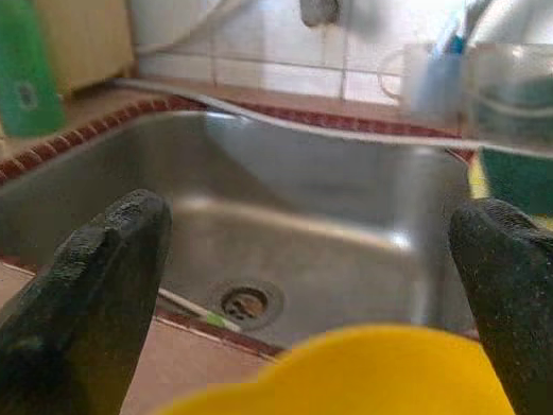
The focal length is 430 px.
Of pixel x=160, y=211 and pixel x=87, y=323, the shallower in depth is pixel x=87, y=323.
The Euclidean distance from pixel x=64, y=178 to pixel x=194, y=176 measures 178 millimetres.
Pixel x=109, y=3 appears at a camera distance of 539 millimetres.
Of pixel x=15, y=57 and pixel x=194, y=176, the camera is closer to pixel x=15, y=57.
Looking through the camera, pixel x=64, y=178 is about 433 millimetres away.
